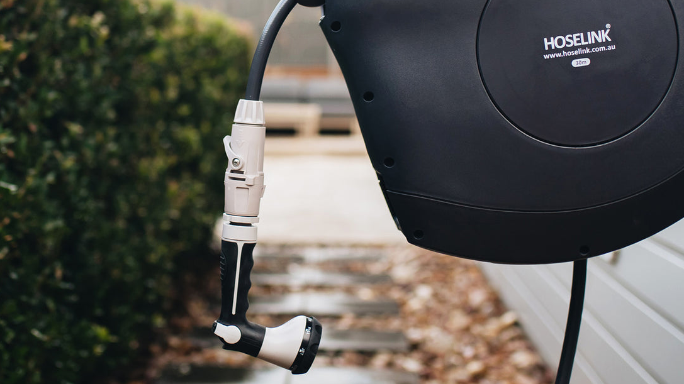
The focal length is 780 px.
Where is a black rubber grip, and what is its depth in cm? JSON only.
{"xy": [241, 306], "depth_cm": 75.7}
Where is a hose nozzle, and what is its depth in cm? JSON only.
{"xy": [240, 254], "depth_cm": 74.9}
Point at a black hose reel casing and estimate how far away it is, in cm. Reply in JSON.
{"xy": [568, 34], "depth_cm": 74.3}
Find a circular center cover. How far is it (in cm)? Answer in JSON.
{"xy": [576, 45], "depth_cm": 74.3}
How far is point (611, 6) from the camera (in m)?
0.746
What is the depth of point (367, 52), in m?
0.759
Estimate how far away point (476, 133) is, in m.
0.744
